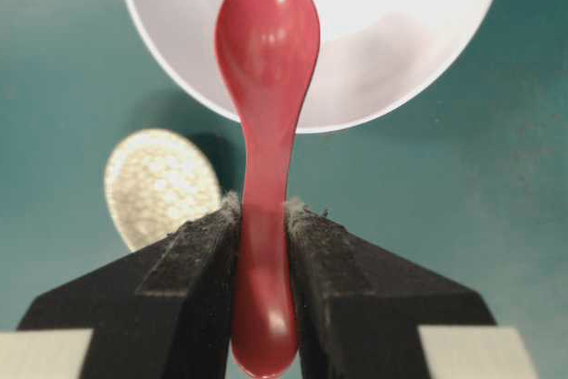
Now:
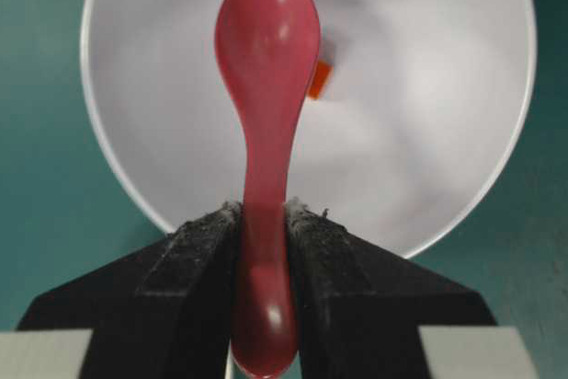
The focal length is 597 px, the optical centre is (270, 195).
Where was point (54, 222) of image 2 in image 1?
[66, 90]
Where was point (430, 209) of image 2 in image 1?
[406, 77]
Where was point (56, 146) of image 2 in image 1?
[73, 18]
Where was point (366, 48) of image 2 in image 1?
out of view
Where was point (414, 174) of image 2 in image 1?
[396, 52]
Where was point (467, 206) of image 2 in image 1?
[437, 70]
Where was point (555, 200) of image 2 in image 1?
[515, 95]
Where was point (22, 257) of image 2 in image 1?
[33, 122]
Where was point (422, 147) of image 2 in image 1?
[405, 30]
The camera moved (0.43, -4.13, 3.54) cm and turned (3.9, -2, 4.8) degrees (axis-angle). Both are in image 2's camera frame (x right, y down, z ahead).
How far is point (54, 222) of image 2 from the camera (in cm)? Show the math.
Same point in image 1: (66, 90)
Lens distortion: small
With the camera's turn undone = (66, 90) rotated by (-3.9, 2, -4.8) degrees = (84, 149)
Shift in y = 149 - 222 = -73 px
Pixels from centre = 149 - 195 = -46 px
Depth = (focal length × move down - pixels from centre × move ahead) / shift = (597 × (-4.13) - (-46) × 3.54) / (-73) = (-2465.61 - (-162.84)) / (-73) = -2302.77 / (-73) = 31.5 cm
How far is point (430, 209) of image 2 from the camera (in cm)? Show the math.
Same point in image 1: (406, 77)
Lens distortion: small
With the camera's turn undone = (406, 77) rotated by (-3.9, 2, -4.8) degrees = (418, 106)
Shift in y = 106 - 209 = -103 px
Pixels from centre = 106 - 195 = -89 px
Depth = (focal length × move down - pixels from centre × move ahead) / shift = (597 × (-4.13) - (-89) × 3.54) / (-103) = (-2465.61 - (-315.06)) / (-103) = -2150.55 / (-103) = 20.9 cm
